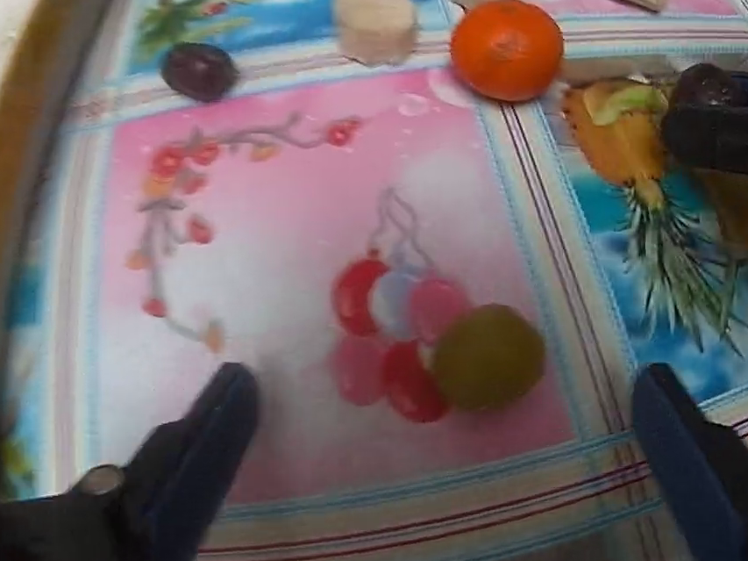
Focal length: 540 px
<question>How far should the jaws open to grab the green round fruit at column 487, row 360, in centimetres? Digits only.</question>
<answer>2.5</answer>
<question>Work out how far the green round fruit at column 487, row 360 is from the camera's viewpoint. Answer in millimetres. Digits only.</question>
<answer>114</answer>
